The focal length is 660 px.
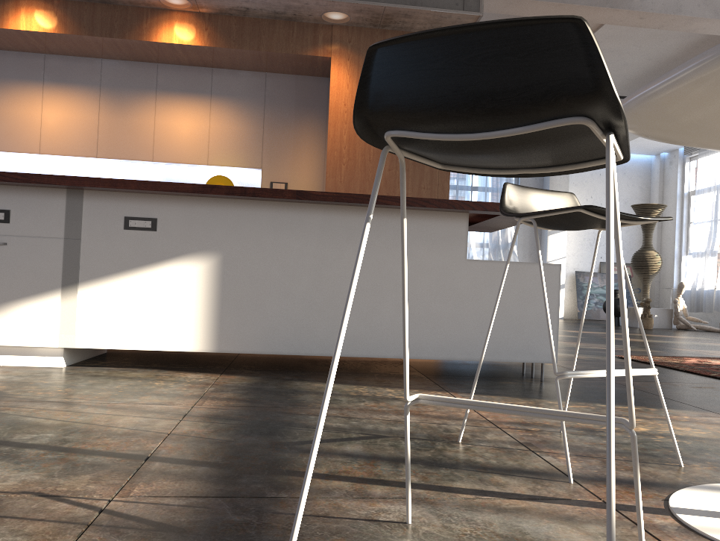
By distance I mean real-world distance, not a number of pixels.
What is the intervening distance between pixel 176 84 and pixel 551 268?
159 inches

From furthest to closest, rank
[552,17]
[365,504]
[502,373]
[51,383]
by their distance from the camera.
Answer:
[502,373] > [51,383] > [365,504] > [552,17]

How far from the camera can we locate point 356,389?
3.07 m

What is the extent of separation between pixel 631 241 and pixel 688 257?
1735mm

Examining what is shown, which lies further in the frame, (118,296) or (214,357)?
(214,357)

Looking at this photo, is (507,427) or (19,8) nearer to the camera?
(507,427)

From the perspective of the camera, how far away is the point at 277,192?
3.38 m

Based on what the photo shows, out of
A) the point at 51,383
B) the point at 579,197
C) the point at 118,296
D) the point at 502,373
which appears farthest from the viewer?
the point at 579,197

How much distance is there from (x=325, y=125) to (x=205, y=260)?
3.08 metres

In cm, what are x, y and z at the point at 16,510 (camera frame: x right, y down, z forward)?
(-68, 48, 132)

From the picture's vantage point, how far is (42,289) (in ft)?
11.1

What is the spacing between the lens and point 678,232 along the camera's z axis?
14.7m

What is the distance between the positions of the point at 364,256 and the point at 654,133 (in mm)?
2069

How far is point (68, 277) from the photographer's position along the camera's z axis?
338cm

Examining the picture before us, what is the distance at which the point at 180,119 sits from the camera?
6076mm

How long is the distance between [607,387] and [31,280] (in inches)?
127

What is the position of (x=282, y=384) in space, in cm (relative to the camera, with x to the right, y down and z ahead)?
(-37, 54, 314)

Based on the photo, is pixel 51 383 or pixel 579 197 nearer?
pixel 51 383

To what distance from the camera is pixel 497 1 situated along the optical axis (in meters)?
6.50

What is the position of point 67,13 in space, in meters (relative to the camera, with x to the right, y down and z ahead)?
(-2.38, -2.09, 5.47)

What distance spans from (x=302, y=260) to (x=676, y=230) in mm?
13500

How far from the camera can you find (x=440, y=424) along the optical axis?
2.33m

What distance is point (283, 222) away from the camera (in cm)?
349
